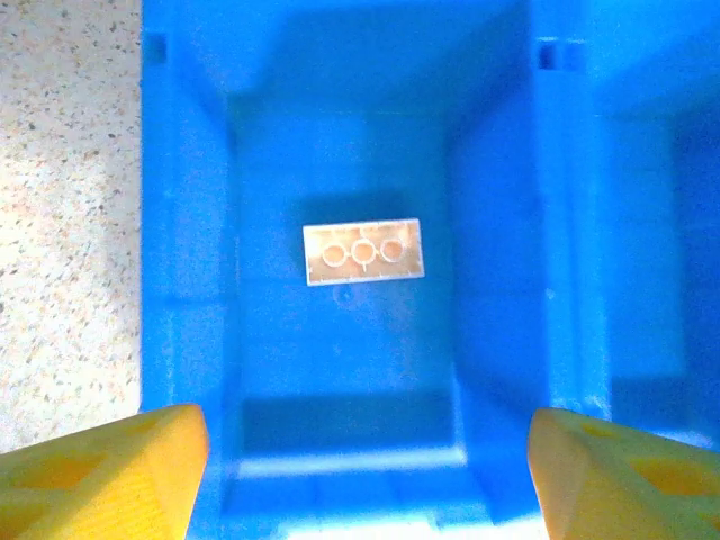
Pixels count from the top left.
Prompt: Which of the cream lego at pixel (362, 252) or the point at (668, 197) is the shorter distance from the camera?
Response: cream lego at pixel (362, 252)

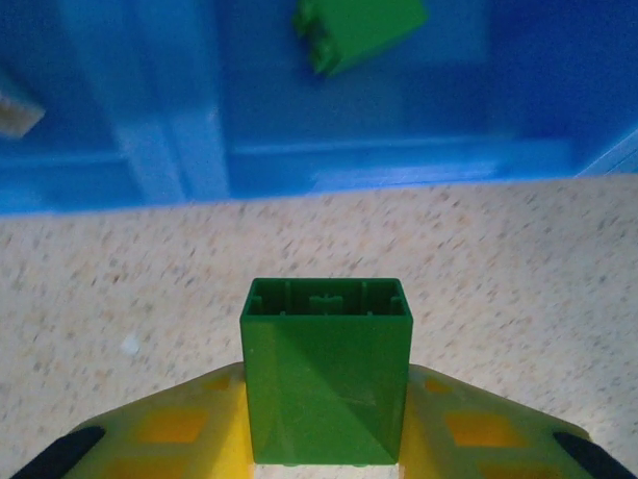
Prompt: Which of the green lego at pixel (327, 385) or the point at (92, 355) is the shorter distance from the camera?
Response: green lego at pixel (327, 385)

